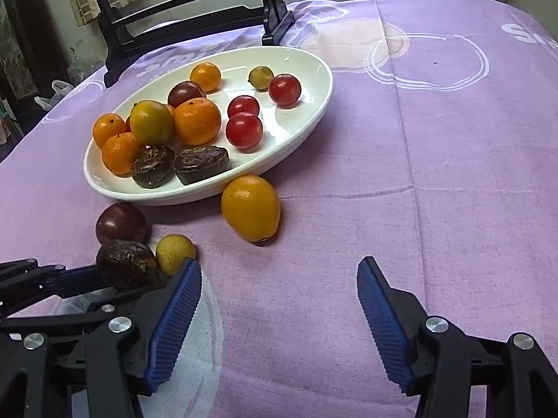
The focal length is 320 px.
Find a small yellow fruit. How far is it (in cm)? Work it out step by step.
Pixel: (251, 204)
Opposite edges: (228, 184), (276, 231)
Span in pixels = √((276 − 228)² + (231 − 184)²) = 67 px
True span ≈ 4.1 cm
Depth = focal length × true span / span in pixels = 320 × 4.1 / 67 = 19.6 cm
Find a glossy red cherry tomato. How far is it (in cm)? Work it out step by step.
Pixel: (245, 103)
Opposite edges: (227, 107), (259, 104)
Span in pixels = √((259 − 227)² + (107 − 104)²) = 32 px
True span ≈ 2.8 cm
Depth = focal length × true span / span in pixels = 320 × 2.8 / 32 = 28.0 cm
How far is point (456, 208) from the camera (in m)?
0.179
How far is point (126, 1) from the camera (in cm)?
100.3
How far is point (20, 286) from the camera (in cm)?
13.2
